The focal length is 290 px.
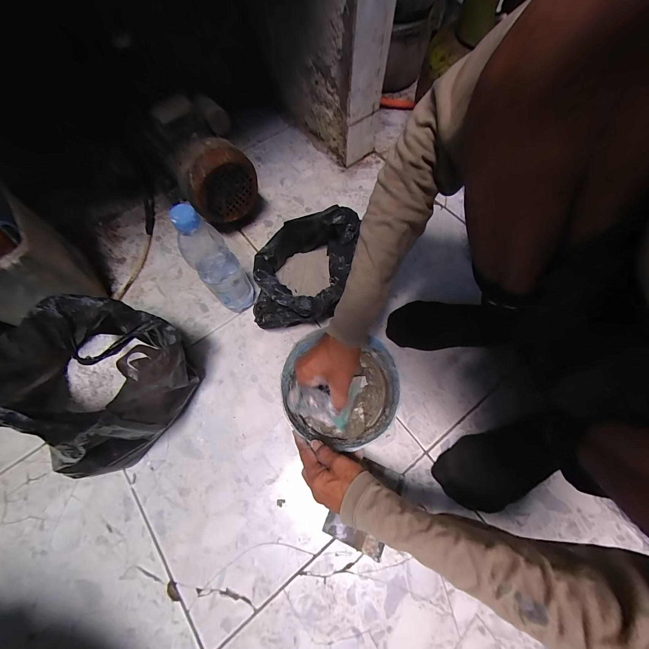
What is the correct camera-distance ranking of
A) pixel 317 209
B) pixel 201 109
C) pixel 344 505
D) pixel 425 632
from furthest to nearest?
pixel 317 209
pixel 201 109
pixel 425 632
pixel 344 505

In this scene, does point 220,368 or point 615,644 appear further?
point 220,368

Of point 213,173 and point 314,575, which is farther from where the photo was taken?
point 213,173

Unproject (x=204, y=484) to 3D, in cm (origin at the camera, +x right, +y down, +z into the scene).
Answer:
(-18.9, 25.3, 45.7)

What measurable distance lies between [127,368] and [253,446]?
226mm

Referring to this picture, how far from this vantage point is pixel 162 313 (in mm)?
576

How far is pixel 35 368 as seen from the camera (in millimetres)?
426

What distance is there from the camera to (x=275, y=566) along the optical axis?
0.413 m

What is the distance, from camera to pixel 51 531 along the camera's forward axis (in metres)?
0.438

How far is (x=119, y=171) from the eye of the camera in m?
0.640

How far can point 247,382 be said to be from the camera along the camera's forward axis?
0.516 meters

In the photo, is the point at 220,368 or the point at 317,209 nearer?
the point at 220,368

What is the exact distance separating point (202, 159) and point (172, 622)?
69.2cm

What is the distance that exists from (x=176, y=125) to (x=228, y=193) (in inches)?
5.27

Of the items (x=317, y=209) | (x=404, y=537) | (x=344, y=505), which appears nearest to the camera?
(x=404, y=537)

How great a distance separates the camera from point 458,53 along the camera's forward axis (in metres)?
0.531

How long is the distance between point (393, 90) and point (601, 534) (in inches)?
41.33

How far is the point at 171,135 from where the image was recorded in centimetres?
50.9

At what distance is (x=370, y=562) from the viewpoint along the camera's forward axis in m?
0.413

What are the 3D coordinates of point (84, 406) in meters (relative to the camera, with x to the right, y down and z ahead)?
(-0.376, 0.128, 0.452)

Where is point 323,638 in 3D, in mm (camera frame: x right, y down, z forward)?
(-1, 416, 383)

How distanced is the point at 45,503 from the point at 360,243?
0.620 m

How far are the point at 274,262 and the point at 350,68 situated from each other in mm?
379
